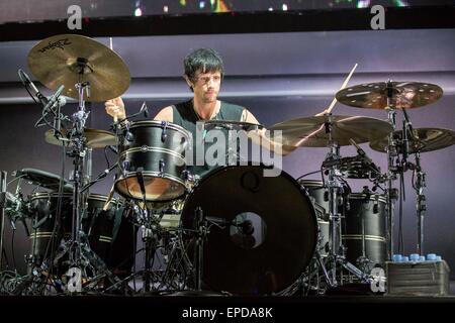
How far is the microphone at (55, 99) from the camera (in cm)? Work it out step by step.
Edge pixels: (64, 85), (43, 110)
Physical size parallel to the image plane ≈ 18.2 cm
Apparent size = √((64 − 43)² + (110 − 85)²) = 33 px
Focal length ≈ 660 px
Distance from the camera = focal length × physical size ÷ apparent size = 660 × 18.2 ÷ 33 = 364.0 cm
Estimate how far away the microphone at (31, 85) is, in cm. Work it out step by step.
Edge pixels: (17, 72), (45, 105)
Physical size parallel to the image plane ≈ 24.8 cm
Apparent size = √((45 − 17)² + (105 − 72)²) = 43 px
Distance from the camera = focal length × physical size ÷ apparent size = 660 × 24.8 ÷ 43 = 380.7 cm
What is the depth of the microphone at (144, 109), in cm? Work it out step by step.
Edge pixels: (143, 101), (147, 117)
Physical size parallel to the image plane ≈ 9.9 cm
Apparent size = √((147 − 143)² + (117 − 101)²) = 16 px
Distance from the camera = focal length × physical size ÷ apparent size = 660 × 9.9 ÷ 16 = 408.4 cm
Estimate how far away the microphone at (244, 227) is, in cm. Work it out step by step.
Edge pixels: (244, 220), (250, 234)
Physical size parallel to the image plane ≈ 8.0 cm
Apparent size = √((250 − 244)² + (234 − 220)²) = 15 px
Distance from the camera = focal length × physical size ÷ apparent size = 660 × 8.0 ÷ 15 = 352.0 cm
